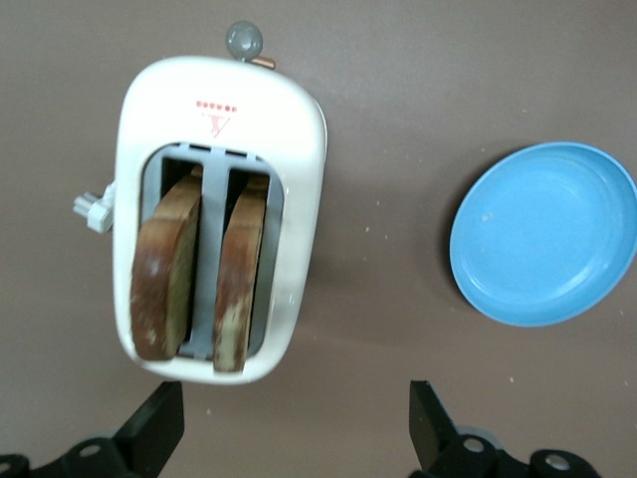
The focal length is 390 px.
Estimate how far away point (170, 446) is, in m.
0.14
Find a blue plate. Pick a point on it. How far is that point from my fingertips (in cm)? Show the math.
Where the fingertips would meet: pixel (297, 389), depth ~ 16.4 cm
Blue plate: pixel (544, 228), depth ~ 40.5 cm
Forward = object depth - fingertip depth = 40.5 - 16.4 = 24.1 cm
Right of the fingertips ~ 24.6 cm
Down from the fingertips ~ -7.8 cm
Straight-line distance = sqrt(forward**2 + right**2 + down**2) = sqrt(24.1**2 + 24.6**2 + (-7.8)**2) = 35.3 cm
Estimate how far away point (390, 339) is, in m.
0.45
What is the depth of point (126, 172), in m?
0.23
